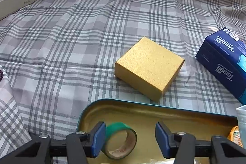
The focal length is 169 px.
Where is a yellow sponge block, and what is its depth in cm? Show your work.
Position in the image: (149, 67)
Edge pixels: (126, 52), (171, 82)
Size in pixels = √((171 - 126)² + (82 - 52)²) = 54 px
Physical size ≈ 8.7 cm
Depth = focal length · physical size / size in pixels = 169 · 8.7 / 54 = 27.2 cm
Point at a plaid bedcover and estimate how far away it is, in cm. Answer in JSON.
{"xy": [85, 40], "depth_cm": 32.3}
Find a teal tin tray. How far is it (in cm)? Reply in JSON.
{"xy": [152, 113], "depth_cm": 25.2}
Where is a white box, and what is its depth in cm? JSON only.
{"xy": [6, 6], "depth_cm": 34.8}
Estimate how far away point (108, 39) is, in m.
0.331
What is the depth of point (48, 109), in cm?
24.2
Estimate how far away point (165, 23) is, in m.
0.386
